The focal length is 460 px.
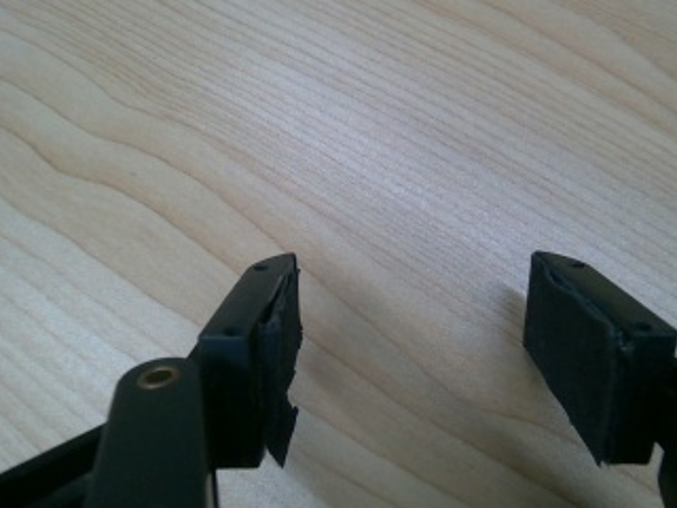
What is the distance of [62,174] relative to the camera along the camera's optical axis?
141 mm

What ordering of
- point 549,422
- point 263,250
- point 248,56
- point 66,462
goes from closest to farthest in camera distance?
point 66,462, point 549,422, point 263,250, point 248,56

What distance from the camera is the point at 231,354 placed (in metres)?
0.07

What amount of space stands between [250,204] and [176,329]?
38 millimetres

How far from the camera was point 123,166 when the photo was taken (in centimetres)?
13.9

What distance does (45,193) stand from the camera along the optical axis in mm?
140

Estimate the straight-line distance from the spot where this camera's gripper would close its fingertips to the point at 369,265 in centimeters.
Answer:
1.3

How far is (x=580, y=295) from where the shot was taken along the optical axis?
7.2 centimetres

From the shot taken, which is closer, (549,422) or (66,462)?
(66,462)

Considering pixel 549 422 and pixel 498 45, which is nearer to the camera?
pixel 549 422

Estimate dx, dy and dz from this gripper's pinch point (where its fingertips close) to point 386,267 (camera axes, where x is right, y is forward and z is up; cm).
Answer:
(-0.5, 0.6, 0.5)

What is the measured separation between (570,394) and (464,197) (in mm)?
60

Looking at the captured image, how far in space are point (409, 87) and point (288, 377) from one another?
9.2 cm

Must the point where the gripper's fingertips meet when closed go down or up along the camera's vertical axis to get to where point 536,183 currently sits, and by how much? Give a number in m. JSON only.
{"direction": "up", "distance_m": 0.028}

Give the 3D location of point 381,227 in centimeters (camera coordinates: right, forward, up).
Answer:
(1.2, 12.1, 0.7)

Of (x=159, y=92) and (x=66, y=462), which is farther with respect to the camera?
(x=159, y=92)

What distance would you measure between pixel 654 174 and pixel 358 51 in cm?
9.1

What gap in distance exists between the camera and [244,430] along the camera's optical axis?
0.07 metres

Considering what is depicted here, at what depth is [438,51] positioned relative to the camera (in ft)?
0.45

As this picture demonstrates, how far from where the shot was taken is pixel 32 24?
163mm

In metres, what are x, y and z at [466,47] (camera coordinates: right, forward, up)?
(0.039, 0.136, 0.062)

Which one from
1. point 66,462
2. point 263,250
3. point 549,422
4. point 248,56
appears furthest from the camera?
point 248,56

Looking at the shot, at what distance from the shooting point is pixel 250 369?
0.219 feet

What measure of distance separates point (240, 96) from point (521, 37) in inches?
3.42

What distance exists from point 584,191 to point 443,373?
6.1cm

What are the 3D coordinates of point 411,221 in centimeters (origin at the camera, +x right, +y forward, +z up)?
(2.0, 12.1, 0.9)

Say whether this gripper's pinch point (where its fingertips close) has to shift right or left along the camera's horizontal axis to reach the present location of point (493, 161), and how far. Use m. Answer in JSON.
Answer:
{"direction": "right", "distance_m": 0.025}
